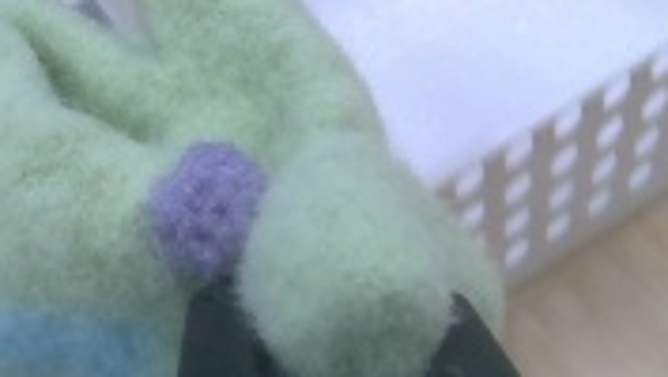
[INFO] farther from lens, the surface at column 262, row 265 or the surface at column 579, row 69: surface at column 579, row 69
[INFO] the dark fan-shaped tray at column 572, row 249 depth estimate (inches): not found
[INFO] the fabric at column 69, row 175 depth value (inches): 3.5
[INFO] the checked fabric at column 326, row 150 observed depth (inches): no checked fabric in view
